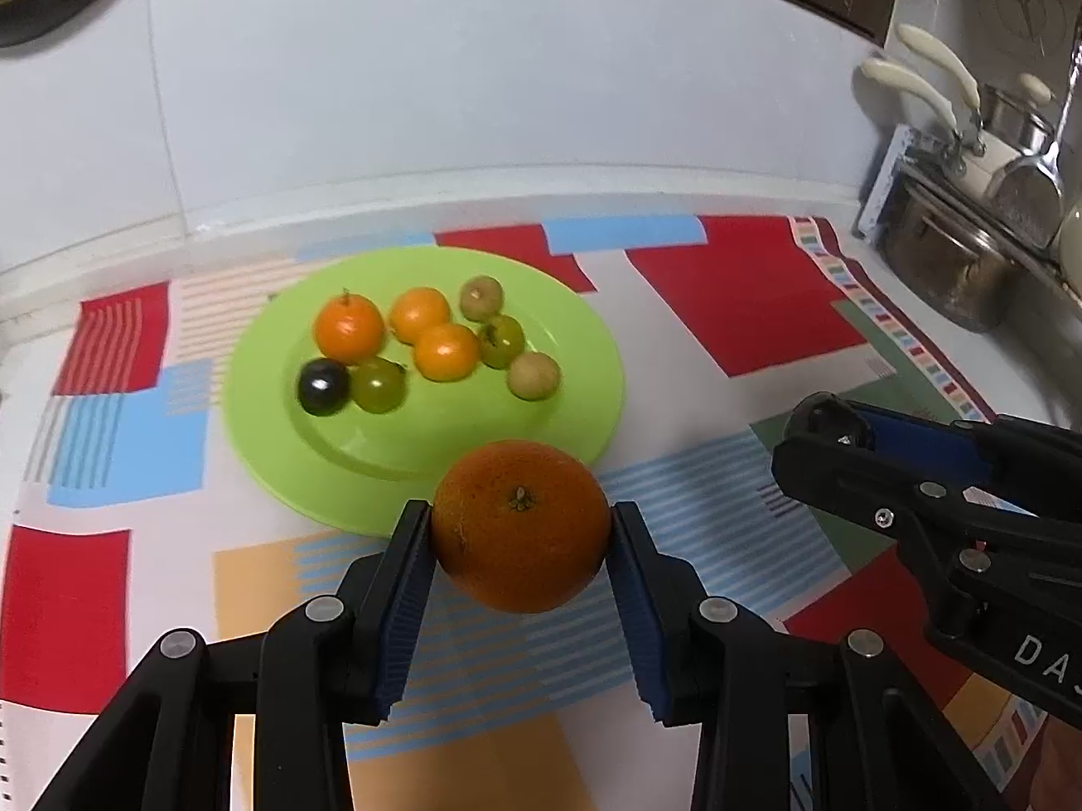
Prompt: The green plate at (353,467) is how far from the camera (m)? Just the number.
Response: 0.227

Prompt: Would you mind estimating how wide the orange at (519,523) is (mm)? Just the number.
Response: 38

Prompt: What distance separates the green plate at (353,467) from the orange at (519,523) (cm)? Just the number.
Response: 15.0

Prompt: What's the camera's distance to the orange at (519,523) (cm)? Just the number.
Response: 10.0

